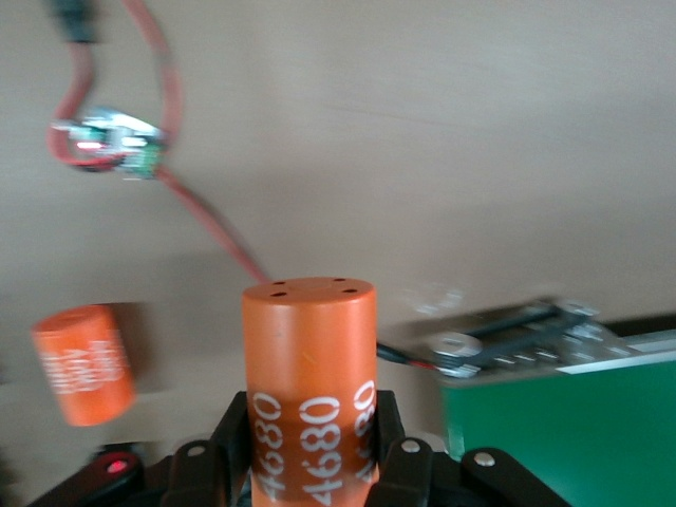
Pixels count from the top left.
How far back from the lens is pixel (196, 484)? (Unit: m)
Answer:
0.096
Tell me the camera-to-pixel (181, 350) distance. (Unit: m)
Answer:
0.338
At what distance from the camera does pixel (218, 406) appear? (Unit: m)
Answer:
0.354
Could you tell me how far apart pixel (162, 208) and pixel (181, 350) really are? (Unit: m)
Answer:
0.118
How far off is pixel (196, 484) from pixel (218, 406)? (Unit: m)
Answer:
0.278
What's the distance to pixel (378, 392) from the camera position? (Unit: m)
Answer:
0.156
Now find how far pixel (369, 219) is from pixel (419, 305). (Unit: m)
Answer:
0.083
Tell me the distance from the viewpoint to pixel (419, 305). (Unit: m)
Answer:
0.331
